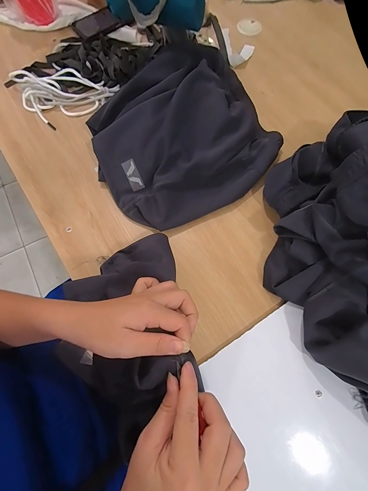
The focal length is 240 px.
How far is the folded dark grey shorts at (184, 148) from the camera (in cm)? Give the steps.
Endpoints: (99, 180), (238, 77)
Real span ≈ 34.1 cm
Span in the image = √((238 − 99)² + (180 − 77)²) = 173 px
Depth = focal length × real span / span in the image = 240 × 34.1 / 173 = 47.3 cm
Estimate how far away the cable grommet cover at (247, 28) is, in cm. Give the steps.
Endpoints: (236, 27), (262, 27)
Real span ≈ 6.8 cm
Span in the image = 262 − 236 = 26 px
Depth = focal length × real span / span in the image = 240 × 6.8 / 26 = 62.8 cm
